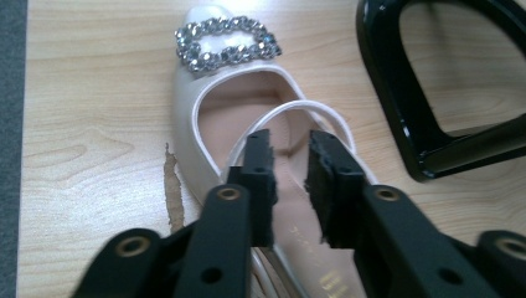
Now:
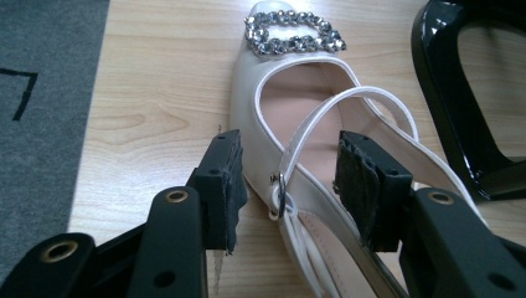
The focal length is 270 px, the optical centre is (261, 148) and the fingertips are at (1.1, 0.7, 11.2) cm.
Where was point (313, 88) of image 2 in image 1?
[258, 92]
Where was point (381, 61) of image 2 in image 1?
[327, 51]
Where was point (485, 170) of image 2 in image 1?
[429, 150]
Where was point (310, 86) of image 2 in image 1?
[255, 90]
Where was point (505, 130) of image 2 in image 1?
[447, 106]
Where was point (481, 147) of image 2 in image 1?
[424, 127]
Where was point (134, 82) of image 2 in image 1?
[68, 110]
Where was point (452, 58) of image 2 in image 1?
[394, 40]
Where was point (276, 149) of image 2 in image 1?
[210, 170]
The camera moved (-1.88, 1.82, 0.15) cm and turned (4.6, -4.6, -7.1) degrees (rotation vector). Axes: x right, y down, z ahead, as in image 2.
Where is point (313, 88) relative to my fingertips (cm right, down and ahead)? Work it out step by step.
In image 1: (258, 92)
Lens distortion: small
Corrected for the turn = (258, 92) rotated by (-4.6, 4.6, 7.1) degrees = (285, 115)
Shift in x = 285 - 313 = -28 px
Pixels from centre = 285 - 261 = 24 px
Depth = (focal length * move right - pixels from centre * move ahead) / shift = (270 * (-1.88) - 24 * 0.15) / (-28) = (-507.6 - 3.6) / (-28) = -511.2 / (-28) = 18.3 cm
Right of the camera = (x - centre x) * depth / focal length = (313 - 261) * 18.3 / 270 = 3.5 cm
Down from the camera = (y - centre y) * depth / focal length = (88 - 148) * 18.3 / 270 = -4.1 cm
From the fingertips = (right, down, depth) - fingertips = (3.5, -4.1, 18.3) - (1.1, 0.7, 11.2) = (2.4, -4.8, 7.1) cm
Between the fingers? no
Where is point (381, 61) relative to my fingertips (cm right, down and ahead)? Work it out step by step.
In image 1: (327, 51)
Lens distortion: small
Corrected for the turn = (327, 51) rotated by (-4.6, 4.6, 7.1) degrees = (359, 83)
Shift in x = 359 - 381 = -22 px
Pixels from centre = 359 - 261 = 98 px
Depth = (focal length * move right - pixels from centre * move ahead) / shift = (270 * (-1.88) - 98 * 0.15) / (-22) = (-507.6 - 14.7) / (-22) = -522.3 / (-22) = 23.7 cm
Right of the camera = (x - centre x) * depth / focal length = (381 - 261) * 23.7 / 270 = 10.5 cm
Down from the camera = (y - centre y) * depth / focal length = (61 - 148) * 23.7 / 270 = -7.6 cm
From the fingertips = (right, down, depth) - fingertips = (10.5, -7.6, 23.7) - (1.1, 0.7, 11.2) = (9.4, -8.3, 12.5) cm
Between the fingers? no
